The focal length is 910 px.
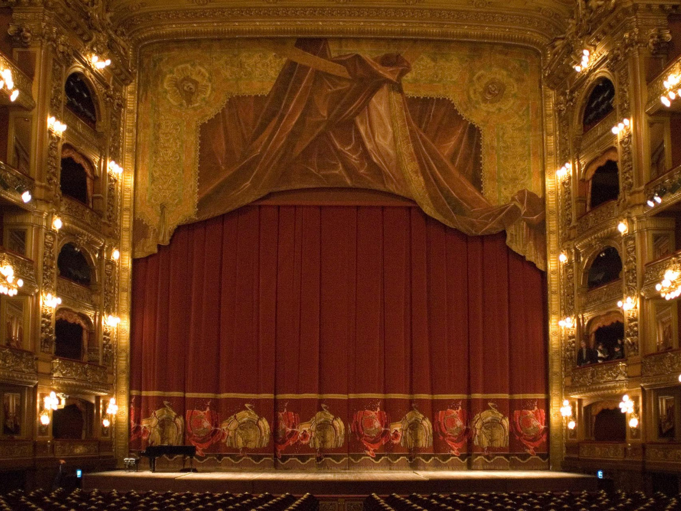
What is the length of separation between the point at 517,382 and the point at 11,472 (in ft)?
42.5

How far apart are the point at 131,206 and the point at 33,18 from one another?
241 inches

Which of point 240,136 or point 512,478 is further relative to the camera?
point 240,136

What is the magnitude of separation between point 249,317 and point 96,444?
205 inches

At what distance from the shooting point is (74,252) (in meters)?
23.0

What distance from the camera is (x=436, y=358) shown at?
2476 cm

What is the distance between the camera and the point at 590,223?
22762 millimetres

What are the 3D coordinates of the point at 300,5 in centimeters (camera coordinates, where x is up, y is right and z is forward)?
(690, -109, 2509)

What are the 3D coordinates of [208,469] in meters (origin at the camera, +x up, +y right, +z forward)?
(-5.53, -3.43, 23.56)

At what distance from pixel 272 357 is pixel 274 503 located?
11.6 m

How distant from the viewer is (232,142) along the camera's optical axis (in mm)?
25502

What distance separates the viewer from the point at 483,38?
25.9 meters

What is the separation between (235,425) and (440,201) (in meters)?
8.17

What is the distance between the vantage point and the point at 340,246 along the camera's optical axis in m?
25.4

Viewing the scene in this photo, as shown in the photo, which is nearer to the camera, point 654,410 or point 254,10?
point 654,410

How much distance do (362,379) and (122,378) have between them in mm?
6434

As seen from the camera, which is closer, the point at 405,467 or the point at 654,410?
the point at 654,410

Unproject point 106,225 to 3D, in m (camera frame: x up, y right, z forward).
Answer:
(0.79, -6.14, 23.89)

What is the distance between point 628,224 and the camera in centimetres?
2064

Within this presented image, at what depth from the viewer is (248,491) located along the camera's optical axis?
775 inches

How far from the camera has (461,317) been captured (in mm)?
24935
